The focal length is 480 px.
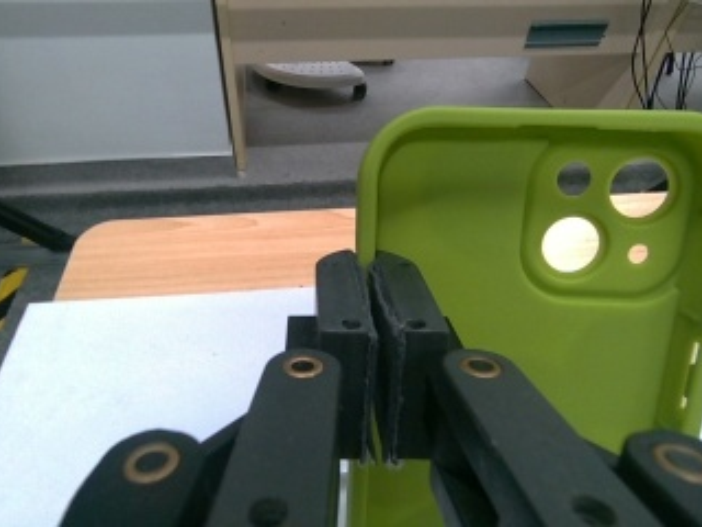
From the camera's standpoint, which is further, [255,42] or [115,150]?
[115,150]

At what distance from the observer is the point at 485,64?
2031 millimetres

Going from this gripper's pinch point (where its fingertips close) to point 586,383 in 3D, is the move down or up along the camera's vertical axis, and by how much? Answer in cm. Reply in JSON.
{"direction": "down", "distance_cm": 2.7}

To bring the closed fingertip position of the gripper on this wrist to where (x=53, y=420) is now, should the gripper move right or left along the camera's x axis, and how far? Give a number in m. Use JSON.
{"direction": "left", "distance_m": 0.142}

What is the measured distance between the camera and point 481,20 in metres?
1.245

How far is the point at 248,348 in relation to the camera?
0.251 metres

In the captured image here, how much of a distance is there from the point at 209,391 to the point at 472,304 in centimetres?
15.7

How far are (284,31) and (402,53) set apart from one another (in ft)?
1.052

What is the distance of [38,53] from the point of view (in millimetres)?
1067

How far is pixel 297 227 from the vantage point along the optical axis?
352 millimetres

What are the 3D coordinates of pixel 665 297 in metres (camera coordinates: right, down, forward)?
(0.082, 0.009, 0.131)

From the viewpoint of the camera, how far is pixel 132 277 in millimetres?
306

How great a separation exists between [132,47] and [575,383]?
1257mm

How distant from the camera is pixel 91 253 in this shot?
1.042ft

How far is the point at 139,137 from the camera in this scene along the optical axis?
1272 mm

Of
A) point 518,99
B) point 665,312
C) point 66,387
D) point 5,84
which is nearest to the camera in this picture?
point 665,312

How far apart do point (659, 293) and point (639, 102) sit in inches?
62.27

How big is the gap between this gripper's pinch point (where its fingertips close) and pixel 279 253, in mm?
224

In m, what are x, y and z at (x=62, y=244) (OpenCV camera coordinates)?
(-0.731, -0.047, 1.140)

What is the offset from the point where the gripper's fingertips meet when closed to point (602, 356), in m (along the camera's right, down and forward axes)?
(0.066, 0.019, 0.021)

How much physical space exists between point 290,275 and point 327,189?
1085 mm

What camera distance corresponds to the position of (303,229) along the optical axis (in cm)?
35.1

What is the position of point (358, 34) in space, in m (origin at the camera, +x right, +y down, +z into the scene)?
(0.017, -0.588, 1.216)

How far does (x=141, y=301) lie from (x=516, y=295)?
0.710 feet

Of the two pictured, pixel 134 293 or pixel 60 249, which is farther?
pixel 60 249

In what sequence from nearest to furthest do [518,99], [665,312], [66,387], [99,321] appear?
1. [665,312]
2. [66,387]
3. [99,321]
4. [518,99]

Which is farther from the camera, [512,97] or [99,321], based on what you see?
[512,97]
